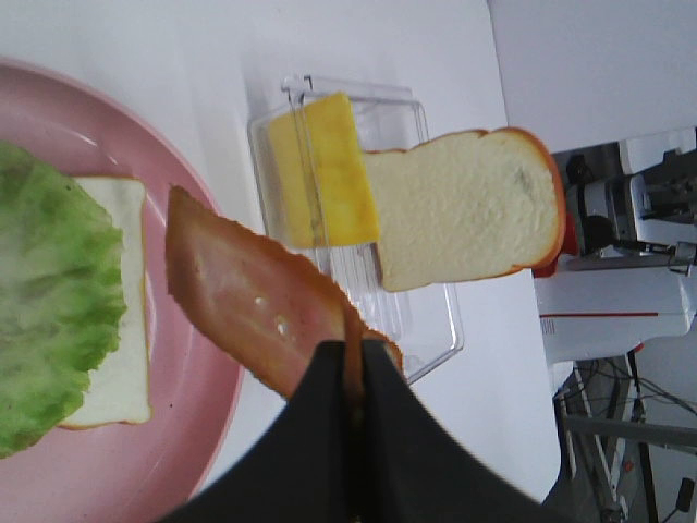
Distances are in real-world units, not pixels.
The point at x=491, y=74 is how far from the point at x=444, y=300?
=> 33.4 centimeters
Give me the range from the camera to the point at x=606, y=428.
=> 252.1 centimeters
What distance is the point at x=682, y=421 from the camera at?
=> 295.3 centimeters
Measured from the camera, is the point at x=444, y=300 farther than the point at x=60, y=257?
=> yes
